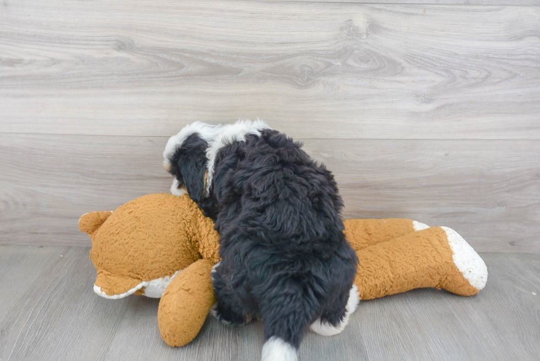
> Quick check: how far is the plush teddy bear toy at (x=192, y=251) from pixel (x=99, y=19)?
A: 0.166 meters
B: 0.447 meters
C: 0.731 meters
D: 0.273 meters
B
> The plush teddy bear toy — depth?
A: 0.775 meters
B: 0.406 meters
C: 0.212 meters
A
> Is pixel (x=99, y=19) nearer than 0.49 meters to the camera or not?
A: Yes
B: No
B
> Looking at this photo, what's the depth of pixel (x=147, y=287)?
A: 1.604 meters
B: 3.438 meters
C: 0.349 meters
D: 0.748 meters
D
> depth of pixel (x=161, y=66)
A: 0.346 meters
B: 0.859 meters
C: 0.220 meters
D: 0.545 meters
B
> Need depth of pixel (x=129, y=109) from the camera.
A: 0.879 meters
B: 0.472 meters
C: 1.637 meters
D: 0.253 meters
A
